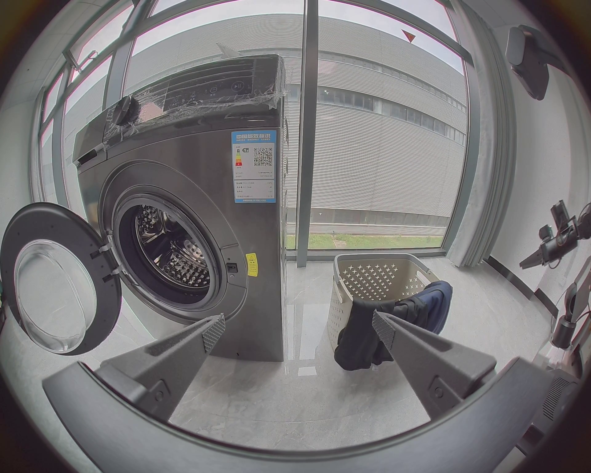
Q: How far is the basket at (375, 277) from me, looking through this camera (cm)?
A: About 62.5 centimeters.
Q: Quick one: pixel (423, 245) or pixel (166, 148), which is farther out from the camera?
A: Pixel (423, 245).
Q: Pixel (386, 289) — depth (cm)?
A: About 65.4 centimeters.
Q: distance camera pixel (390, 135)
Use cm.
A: About 82.2 centimeters.
